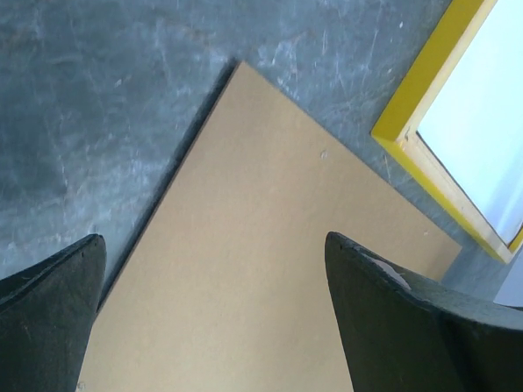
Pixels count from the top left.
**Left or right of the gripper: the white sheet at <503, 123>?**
right

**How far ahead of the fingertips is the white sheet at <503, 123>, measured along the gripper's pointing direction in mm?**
204

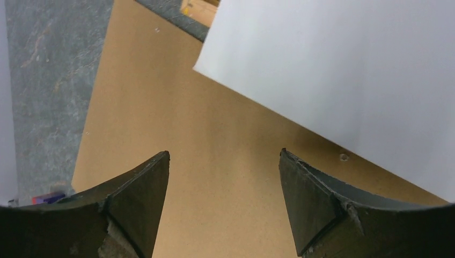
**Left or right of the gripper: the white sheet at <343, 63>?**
right

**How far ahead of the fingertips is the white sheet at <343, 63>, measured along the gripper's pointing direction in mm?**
27

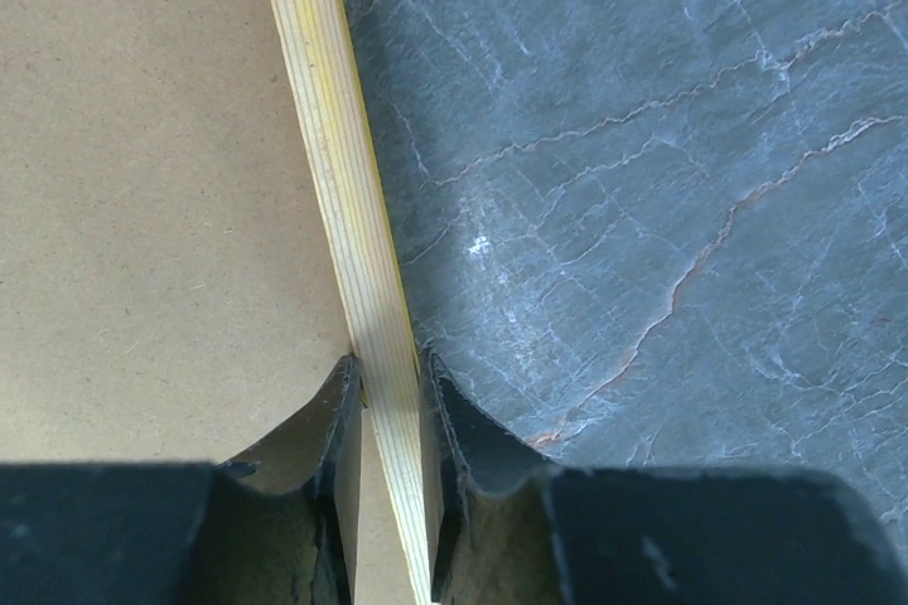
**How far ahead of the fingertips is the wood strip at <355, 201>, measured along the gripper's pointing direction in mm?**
24

